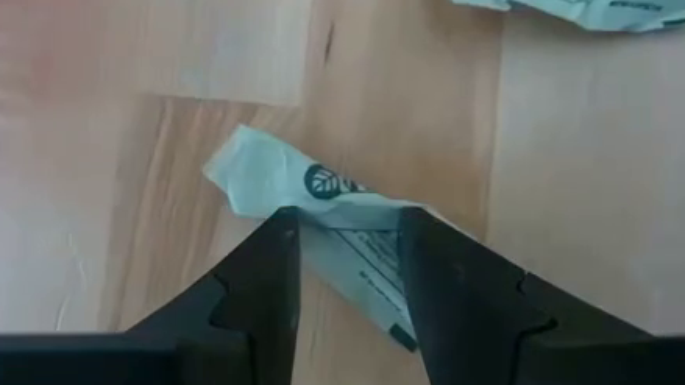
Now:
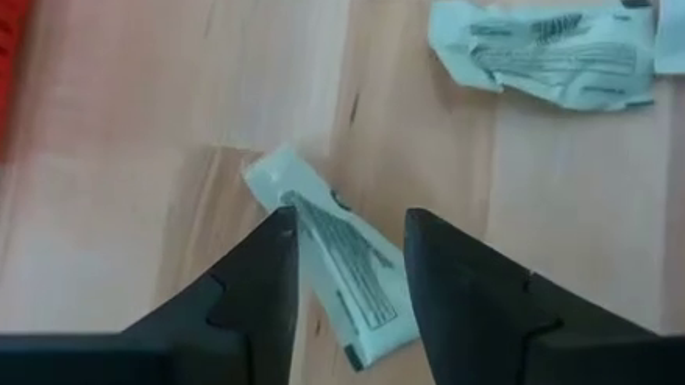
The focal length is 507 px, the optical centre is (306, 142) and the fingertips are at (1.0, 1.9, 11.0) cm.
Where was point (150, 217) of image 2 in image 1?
[98, 180]
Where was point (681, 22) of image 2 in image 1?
out of view
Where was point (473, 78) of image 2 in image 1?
out of view
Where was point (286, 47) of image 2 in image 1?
out of view
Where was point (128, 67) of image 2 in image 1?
[62, 4]
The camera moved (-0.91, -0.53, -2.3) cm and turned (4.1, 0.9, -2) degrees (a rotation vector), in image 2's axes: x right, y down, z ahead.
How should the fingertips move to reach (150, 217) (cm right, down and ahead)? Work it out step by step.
Same point in image 1: (98, 180)
Lens distortion: small
With the camera's turn undone = (98, 180) rotated by (-4.1, -0.9, 2) degrees = (85, 210)
Shift in x = 85 - 150 = -65 px
Pixels from centre = 85 - 306 = -221 px
Depth = (focal length * move right - pixels from centre * move ahead) / shift = (507 * (-0.91) - (-221) * (-2.3)) / (-65) = (-461.37 - 508.3) / (-65) = -969.67 / (-65) = 14.9 cm
Right of the camera = (x - centre x) * depth / focal length = (150 - 306) * 14.9 / 507 = -4.6 cm
Down from the camera = (y - centre y) * depth / focal length = (217 - 142) * 14.9 / 507 = 2.2 cm
Offset = (right, down, depth) - fingertips = (-4.6, 2.2, 14.9) - (1.0, 1.9, 11.0) = (-5.6, 0.3, 3.9) cm
Is that point where the fingertips would close? no
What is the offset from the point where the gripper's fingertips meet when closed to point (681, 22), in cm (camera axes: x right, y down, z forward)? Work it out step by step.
Same point in image 1: out of view, so can't triangulate
Depth ~ 12.6 cm
Right of the camera = (x - centre x) * depth / focal length = (681 - 306) * 12.6 / 507 = 9.3 cm
Down from the camera = (y - centre y) * depth / focal length = (22 - 142) * 12.6 / 507 = -3.0 cm
Offset = (right, down, depth) - fingertips = (9.3, -3.0, 12.6) - (1.0, 1.9, 11.0) = (8.3, -4.9, 1.6) cm
Is that point where the fingertips would close? no
